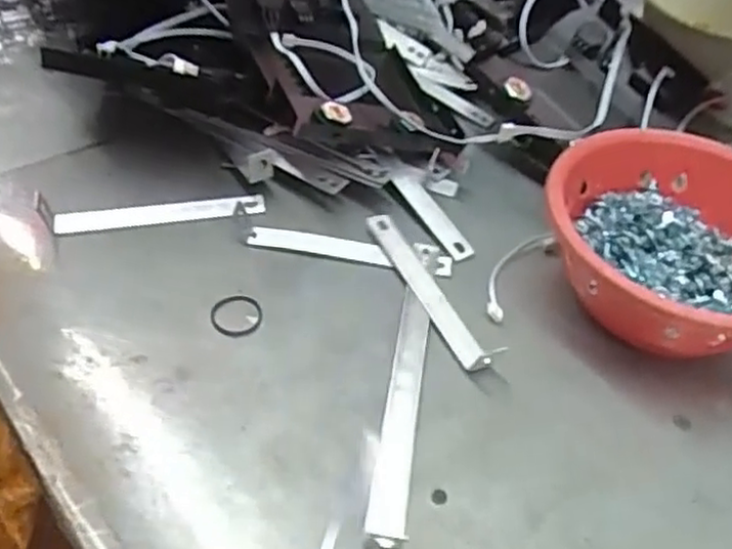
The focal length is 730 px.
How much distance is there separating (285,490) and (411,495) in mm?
66

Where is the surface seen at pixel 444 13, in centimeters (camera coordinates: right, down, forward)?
(7.5, -24.7, 68.3)

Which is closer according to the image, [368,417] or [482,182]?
[368,417]

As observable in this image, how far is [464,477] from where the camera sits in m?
0.391

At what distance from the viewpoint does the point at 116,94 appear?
654 mm

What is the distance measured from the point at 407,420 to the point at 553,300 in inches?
5.77

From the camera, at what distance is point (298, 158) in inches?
21.99

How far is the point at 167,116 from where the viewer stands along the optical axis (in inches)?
24.00

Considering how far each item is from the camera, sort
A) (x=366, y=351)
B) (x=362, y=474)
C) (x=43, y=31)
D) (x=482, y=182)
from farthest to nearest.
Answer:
(x=43, y=31)
(x=482, y=182)
(x=366, y=351)
(x=362, y=474)

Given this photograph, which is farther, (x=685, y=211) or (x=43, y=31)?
(x=43, y=31)

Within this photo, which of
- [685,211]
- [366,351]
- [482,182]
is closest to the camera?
[366,351]

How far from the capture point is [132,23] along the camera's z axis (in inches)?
26.56

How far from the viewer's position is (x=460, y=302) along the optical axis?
0.483 metres

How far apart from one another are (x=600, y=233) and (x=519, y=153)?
0.469 feet

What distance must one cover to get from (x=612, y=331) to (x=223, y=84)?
34.0cm

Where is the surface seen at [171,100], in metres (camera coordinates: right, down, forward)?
(-0.158, -0.142, 0.599)

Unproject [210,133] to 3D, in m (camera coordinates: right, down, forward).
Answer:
(-0.126, -0.114, 0.594)

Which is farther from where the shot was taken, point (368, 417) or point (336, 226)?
point (336, 226)

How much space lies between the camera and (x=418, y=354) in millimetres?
443

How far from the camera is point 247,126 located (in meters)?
0.582

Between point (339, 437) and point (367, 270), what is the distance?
133 millimetres

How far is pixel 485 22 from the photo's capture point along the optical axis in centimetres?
68.7

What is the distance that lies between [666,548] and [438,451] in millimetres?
127
